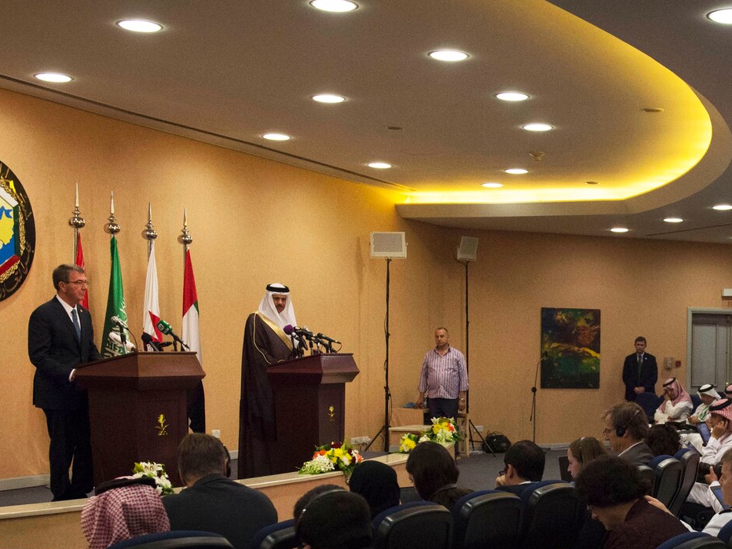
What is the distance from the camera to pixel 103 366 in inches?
231

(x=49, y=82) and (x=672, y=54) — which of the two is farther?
(x=49, y=82)

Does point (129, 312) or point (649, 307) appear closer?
point (129, 312)

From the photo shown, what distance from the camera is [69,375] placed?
6.03 metres

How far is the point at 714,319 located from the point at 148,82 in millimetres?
12669

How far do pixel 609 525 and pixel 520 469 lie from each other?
112 cm

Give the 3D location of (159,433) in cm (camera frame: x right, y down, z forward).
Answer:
(-121, 93, 593)

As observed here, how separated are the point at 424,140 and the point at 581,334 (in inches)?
280

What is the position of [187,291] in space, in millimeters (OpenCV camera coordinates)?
(-1668, 161, 9450)

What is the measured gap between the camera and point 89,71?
7534 millimetres

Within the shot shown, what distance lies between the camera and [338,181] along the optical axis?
12.7 m

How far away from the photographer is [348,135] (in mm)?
9957

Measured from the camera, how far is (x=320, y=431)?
23.9ft

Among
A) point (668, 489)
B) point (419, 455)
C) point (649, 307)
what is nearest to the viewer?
point (419, 455)

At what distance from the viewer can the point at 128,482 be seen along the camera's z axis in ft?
12.5

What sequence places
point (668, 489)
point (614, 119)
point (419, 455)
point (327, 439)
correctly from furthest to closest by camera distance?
point (614, 119), point (327, 439), point (668, 489), point (419, 455)

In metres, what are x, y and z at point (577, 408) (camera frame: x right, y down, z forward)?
(3.37, 2.14, 16.24)

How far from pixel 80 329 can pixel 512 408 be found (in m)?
10.4

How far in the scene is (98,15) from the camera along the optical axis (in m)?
6.16

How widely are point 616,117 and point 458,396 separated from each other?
5.14 metres

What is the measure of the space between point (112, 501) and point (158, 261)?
6122 millimetres

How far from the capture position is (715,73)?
628cm

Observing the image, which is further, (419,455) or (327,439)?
(327,439)
